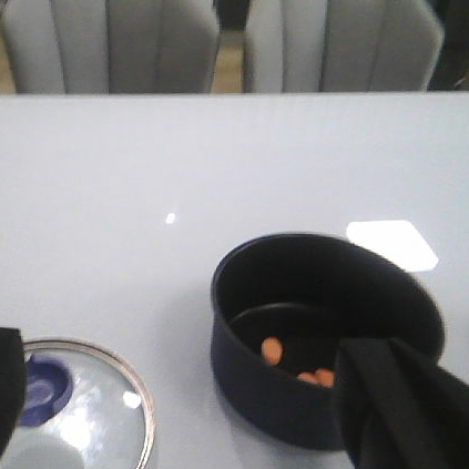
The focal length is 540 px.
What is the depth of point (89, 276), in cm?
54.0
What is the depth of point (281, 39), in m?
1.275
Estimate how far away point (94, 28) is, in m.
1.261
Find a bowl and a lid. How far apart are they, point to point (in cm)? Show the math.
Bowl: pixel (307, 291), depth ≈ 49.5 cm
Lid: pixel (78, 449), depth ≈ 39.7 cm
Gap across the image ≈ 21.7 cm
Depth gap = 49.5 - 39.7 = 9.8 cm
Total distance = √(gap across the image² + depth gap²) = √(21.7² + 9.8²) = 23.8 cm
